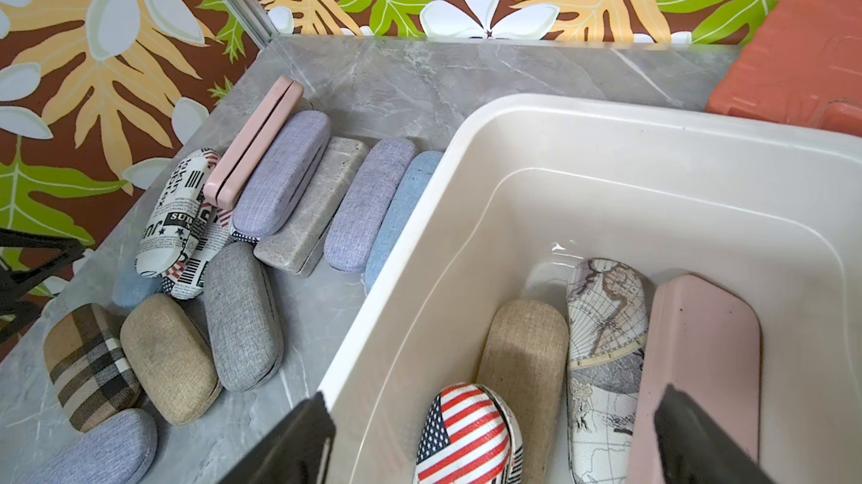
From this vantage point, how far off is the tan case at (524,352)? Tell me briefly.
Depth: 28.9 cm.

If I want the fingers aimed exactly at the flag-print case at (461,442), how do I shift them without going forward? Tell me briefly.
You'd go 1.2 cm to the left and 12.7 cm down.

how far from the pink case at (701,333) are the gripper tips right now
Tell me briefly.
Around 23.1 cm to the pink case at (701,333).

Which way is the tan case at (524,352) from the fingertips, left or right, and how far? Tell me briefly.
Roughly 3.0 cm to the right for the tan case at (524,352).

In this wrist-cam shot, is the map-print case at (605,333) on the left or the right side of the fingers? Tell me briefly.
Right, no doubt.

